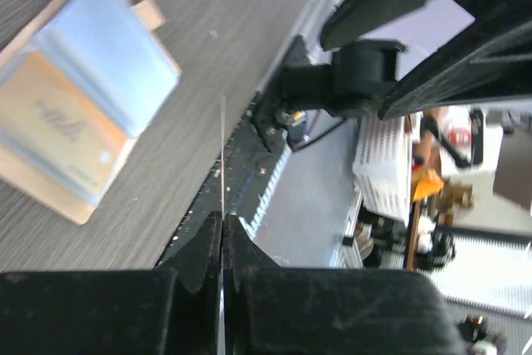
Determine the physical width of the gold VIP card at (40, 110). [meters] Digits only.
0.051
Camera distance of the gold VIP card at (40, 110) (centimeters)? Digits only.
19.7
